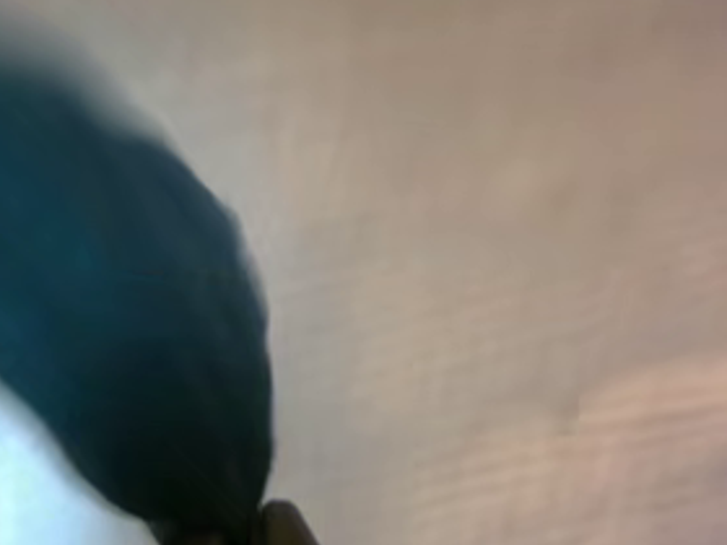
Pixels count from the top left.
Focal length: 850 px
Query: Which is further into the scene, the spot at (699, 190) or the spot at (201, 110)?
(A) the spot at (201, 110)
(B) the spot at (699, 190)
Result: (B) the spot at (699, 190)
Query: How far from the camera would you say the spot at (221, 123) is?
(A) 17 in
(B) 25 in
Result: (A) 17 in
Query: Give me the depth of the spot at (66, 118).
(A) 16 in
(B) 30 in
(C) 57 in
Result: (A) 16 in
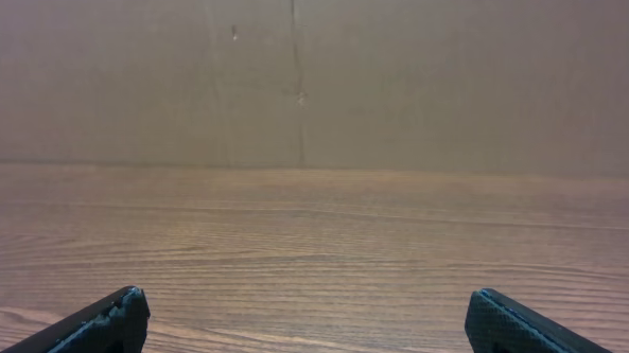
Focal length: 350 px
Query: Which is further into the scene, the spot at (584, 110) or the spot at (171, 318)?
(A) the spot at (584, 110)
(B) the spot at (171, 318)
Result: (A) the spot at (584, 110)
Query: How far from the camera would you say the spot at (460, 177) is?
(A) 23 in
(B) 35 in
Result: (A) 23 in
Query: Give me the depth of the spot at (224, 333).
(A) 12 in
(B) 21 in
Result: (A) 12 in
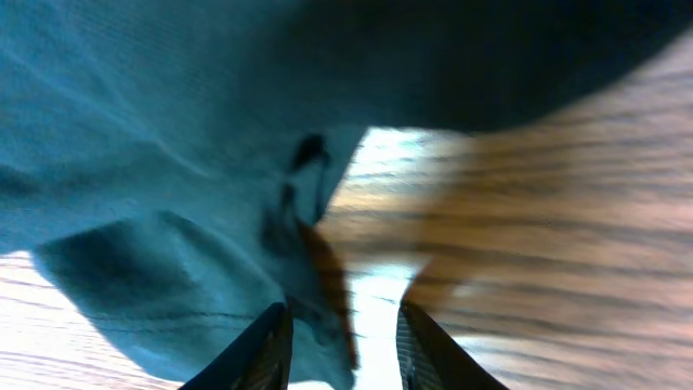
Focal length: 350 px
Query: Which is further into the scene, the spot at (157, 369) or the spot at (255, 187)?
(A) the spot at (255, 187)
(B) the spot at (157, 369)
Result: (B) the spot at (157, 369)
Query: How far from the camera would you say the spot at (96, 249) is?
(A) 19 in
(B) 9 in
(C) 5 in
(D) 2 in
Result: (C) 5 in
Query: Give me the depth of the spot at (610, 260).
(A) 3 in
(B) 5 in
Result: (A) 3 in
